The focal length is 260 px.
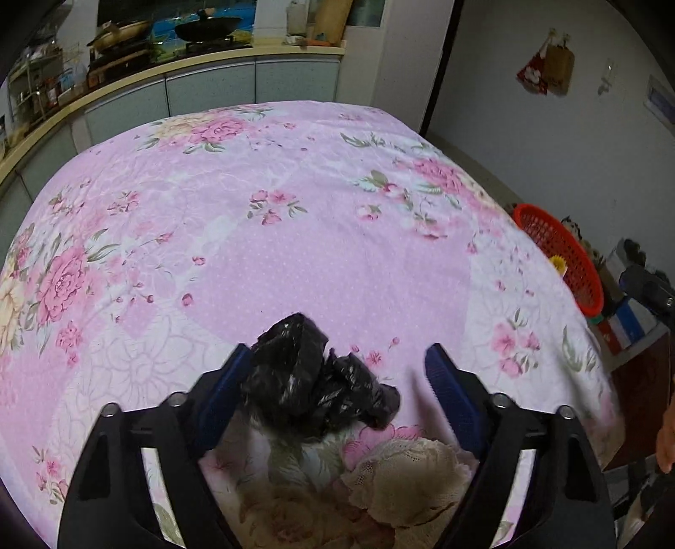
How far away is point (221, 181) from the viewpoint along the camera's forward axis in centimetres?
21.9

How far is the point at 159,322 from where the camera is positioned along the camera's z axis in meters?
0.132

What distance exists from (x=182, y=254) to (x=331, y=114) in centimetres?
33.2

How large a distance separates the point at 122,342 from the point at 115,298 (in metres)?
0.038

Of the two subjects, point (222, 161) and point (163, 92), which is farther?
point (163, 92)

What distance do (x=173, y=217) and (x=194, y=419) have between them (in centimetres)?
18.2

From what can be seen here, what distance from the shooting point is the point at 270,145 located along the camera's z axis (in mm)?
269

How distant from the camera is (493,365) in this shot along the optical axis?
0.142 m

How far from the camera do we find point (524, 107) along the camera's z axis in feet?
3.985

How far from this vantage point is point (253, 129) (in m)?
0.291

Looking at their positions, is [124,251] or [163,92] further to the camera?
[163,92]

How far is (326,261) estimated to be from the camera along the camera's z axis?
0.177 meters

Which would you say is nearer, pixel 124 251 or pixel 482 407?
pixel 482 407

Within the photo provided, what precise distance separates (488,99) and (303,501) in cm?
241.5

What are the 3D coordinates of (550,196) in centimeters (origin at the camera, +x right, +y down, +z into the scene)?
(158.4, -62.1, 136.0)

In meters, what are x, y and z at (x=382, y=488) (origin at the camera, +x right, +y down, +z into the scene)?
(0.018, 0.080, 0.075)

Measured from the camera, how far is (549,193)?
1355 millimetres

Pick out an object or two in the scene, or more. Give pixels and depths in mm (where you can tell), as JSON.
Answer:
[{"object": "pink floral tablecloth", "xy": [295, 237], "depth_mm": 187}, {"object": "crumpled black plastic bag", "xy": [314, 376], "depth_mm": 95}, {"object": "beige lace doily", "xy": [409, 477]}]
